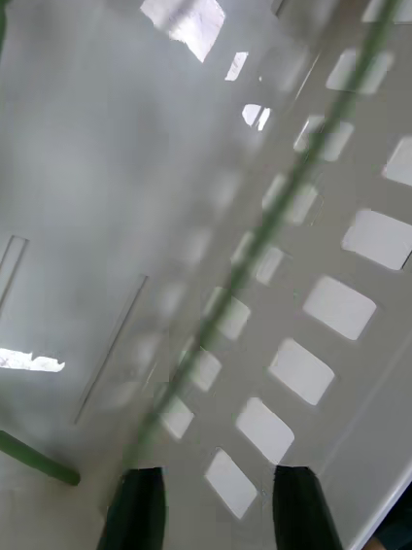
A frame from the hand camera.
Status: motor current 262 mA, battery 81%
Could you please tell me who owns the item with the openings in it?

I'm sorry, the photo can't tell me who owns it.

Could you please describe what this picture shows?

It shows a close view of a pale grey container with rows of rectangular openings, some thin green stem-like pieces, and two dark gripper fingers at the bottom edge.

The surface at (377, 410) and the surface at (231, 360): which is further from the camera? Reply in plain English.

I'd go with the surface at (231, 360).

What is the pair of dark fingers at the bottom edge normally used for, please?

Gripping and picking up objects.

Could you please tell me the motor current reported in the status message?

262 mA

